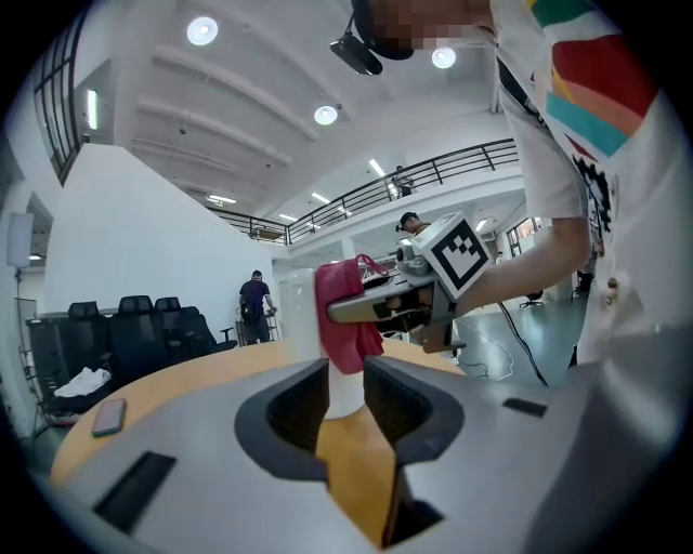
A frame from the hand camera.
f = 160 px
Verify: the spot at (x=476, y=179) has smaller depth from the camera than the spot at (x=325, y=187).
Answer: Yes
please estimate depth for the spot at (x=396, y=149)
(in centimeters)
Answer: Approximately 518 cm
Please determine whether the spot at (x=343, y=226) is closer to the camera than the spot at (x=256, y=341).
Answer: No
What distance is the spot at (x=394, y=142) from the camera at in centimeters?
Answer: Approximately 473 cm
Quick one: depth of the spot at (x=235, y=165) in centimeters?
Answer: Approximately 499 cm
What's the length of the vector from the spot at (x=476, y=179) to the spot at (x=325, y=187) in centimeters?
Answer: Approximately 626 cm
